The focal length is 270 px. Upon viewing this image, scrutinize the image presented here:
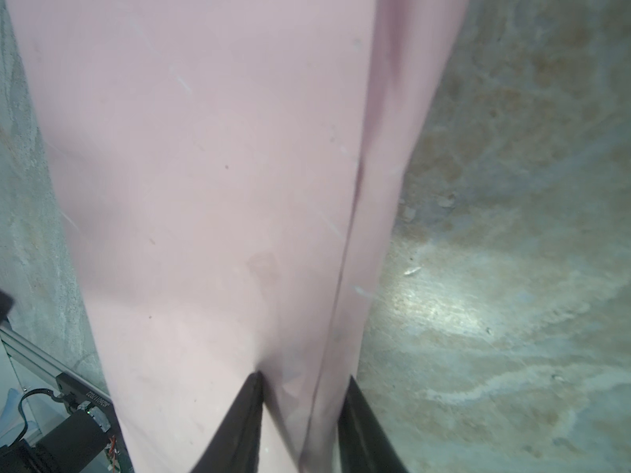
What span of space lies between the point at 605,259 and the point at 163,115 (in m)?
0.16

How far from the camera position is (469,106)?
111mm

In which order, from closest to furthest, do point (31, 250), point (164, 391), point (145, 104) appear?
point (145, 104) < point (164, 391) < point (31, 250)

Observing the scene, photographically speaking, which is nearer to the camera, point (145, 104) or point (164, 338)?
point (145, 104)

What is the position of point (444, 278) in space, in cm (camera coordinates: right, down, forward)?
(6.3, 2.0, 13.5)

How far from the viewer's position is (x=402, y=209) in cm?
13.2

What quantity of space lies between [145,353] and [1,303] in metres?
0.05

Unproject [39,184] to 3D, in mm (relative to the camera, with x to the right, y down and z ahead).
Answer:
(-282, -50, 255)

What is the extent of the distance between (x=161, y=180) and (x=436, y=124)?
109 mm

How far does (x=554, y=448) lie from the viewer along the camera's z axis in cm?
14.1

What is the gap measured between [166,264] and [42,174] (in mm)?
277

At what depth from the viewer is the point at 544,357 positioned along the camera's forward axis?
0.13 m

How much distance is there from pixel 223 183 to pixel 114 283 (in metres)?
0.08

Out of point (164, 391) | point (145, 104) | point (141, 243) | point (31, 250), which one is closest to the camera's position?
point (145, 104)

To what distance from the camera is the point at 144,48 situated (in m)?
0.07

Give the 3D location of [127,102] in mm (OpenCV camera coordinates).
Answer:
(-56, -37, 76)

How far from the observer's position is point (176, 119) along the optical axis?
6.8 centimetres

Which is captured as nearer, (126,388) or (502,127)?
(502,127)

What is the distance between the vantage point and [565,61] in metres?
0.10

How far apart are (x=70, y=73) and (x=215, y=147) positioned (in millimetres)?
68

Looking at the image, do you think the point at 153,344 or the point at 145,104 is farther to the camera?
the point at 153,344

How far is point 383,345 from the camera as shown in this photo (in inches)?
6.26

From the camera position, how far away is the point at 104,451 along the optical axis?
1.202 feet
